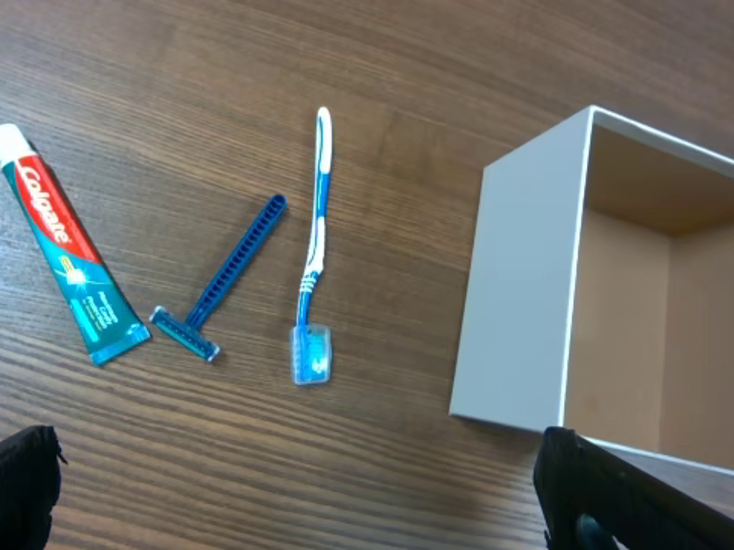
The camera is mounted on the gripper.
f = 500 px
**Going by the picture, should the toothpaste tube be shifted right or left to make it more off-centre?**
left

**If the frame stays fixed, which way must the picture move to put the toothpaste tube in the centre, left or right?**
right

